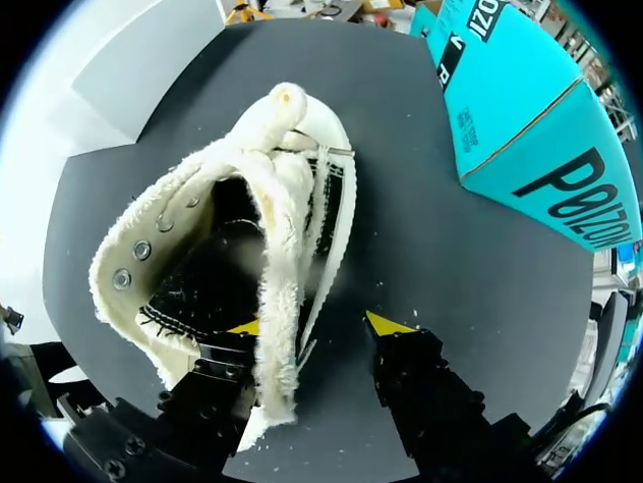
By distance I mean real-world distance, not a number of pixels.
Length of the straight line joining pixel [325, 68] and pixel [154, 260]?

Roughly 24.5 cm in a straight line.

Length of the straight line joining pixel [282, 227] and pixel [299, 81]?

Roughly 20.1 cm in a straight line.

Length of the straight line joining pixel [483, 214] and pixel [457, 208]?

Roughly 3.3 cm in a straight line.

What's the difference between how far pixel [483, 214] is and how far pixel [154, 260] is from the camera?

7.6 cm farther.

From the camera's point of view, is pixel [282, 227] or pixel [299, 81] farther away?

Pixel [299, 81] is deeper.

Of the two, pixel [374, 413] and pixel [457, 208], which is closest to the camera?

Looks like pixel [374, 413].

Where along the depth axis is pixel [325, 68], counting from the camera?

Somewhere near 18.6 cm.

